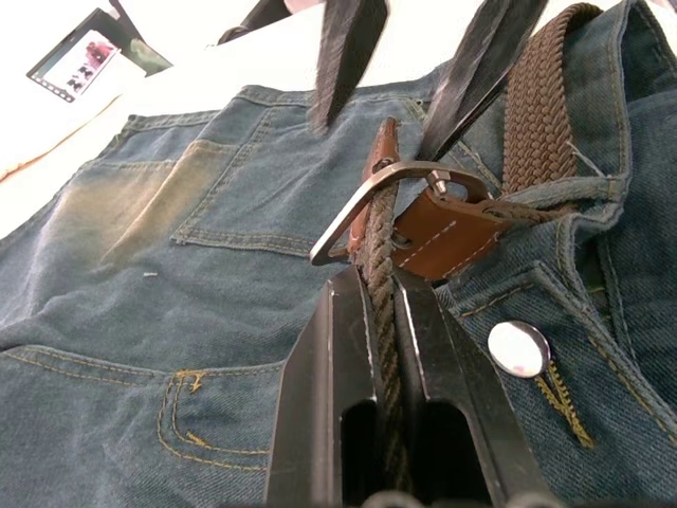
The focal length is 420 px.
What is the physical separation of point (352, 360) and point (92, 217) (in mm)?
328

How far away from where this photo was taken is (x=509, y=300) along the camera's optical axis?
0.402 ft

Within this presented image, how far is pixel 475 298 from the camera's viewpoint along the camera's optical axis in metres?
0.128

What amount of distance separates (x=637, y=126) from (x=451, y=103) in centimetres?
9.7

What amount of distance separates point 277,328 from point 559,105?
149mm

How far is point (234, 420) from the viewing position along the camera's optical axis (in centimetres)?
16.1

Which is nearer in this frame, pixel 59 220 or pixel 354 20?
pixel 354 20

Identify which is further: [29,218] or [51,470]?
[29,218]

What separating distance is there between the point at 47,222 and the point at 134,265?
14.8 centimetres

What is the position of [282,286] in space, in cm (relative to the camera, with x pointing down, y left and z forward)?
(1.7, 2.6, 20.6)

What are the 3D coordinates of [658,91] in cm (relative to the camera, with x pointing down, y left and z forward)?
(-6.8, -13.8, 17.5)

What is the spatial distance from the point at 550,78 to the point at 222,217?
0.194m

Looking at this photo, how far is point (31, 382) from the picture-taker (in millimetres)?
206

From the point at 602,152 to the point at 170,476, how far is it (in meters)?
0.200

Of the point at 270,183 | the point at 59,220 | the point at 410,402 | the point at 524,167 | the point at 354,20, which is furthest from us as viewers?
the point at 59,220

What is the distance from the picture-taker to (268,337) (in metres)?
0.184

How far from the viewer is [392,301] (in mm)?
77

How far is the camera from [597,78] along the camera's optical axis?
16.4 centimetres

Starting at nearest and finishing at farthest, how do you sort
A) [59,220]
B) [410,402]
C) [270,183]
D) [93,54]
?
[410,402] < [270,183] < [59,220] < [93,54]

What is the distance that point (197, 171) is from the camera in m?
0.314

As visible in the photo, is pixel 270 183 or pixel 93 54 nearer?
pixel 270 183

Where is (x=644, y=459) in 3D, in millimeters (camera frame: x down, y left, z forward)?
(48, -71, 94)

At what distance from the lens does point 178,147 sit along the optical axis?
14.51 inches
